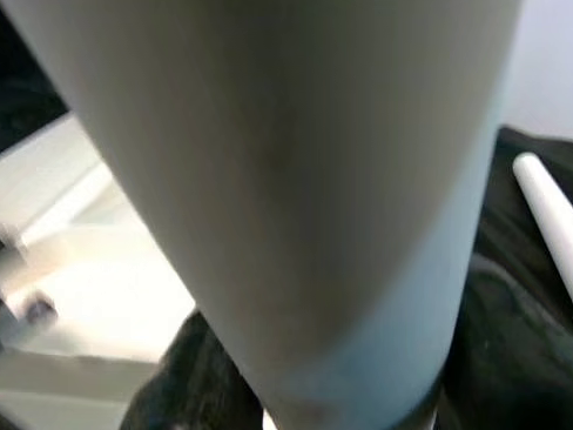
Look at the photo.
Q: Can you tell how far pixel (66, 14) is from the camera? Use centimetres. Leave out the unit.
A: 4.6
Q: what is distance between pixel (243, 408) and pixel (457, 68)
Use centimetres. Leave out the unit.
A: 5.0
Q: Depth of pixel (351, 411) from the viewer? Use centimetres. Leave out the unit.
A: 6.2
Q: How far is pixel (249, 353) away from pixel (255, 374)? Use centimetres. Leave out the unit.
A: 0.4
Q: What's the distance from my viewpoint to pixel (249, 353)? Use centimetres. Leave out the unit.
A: 6.1
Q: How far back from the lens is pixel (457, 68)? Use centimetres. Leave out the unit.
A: 5.3
